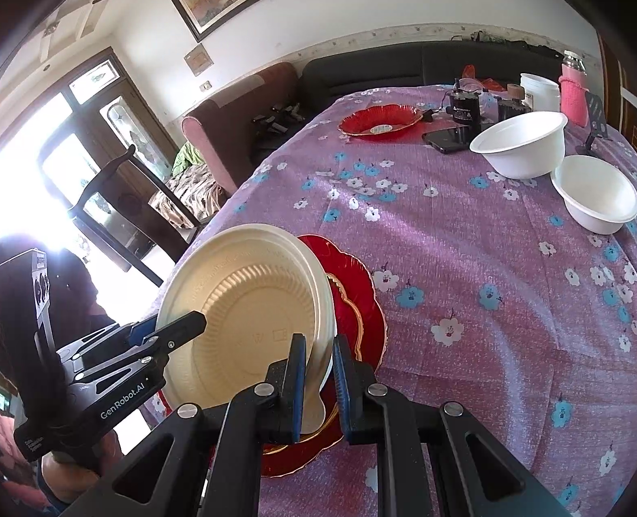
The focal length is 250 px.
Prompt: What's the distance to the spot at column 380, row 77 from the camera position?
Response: 1195 mm

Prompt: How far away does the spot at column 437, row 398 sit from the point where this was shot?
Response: 139 mm

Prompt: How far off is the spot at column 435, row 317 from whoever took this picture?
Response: 180 mm

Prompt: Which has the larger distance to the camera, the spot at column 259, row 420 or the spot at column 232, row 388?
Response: the spot at column 232, row 388

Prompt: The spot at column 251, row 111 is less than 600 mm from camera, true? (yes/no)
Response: no

